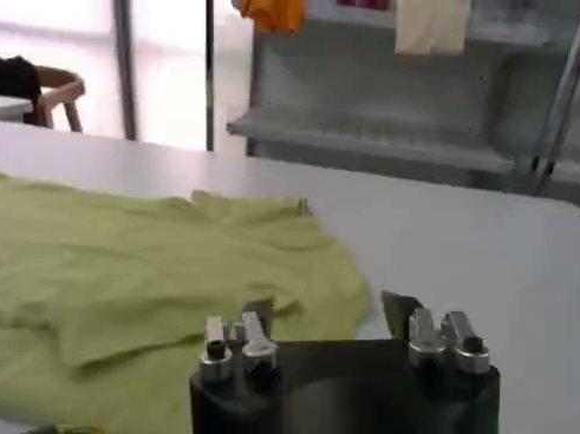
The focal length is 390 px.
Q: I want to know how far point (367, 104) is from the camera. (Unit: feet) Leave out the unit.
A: 5.0
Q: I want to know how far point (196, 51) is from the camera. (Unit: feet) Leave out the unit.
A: 5.9
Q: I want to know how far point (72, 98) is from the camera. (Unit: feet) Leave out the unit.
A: 5.4
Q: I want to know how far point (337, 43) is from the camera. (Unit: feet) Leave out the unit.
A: 4.8
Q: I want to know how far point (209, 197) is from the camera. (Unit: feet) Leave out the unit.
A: 1.7
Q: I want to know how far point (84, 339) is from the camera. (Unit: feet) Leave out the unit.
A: 0.9
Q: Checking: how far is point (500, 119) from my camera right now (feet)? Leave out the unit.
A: 4.6
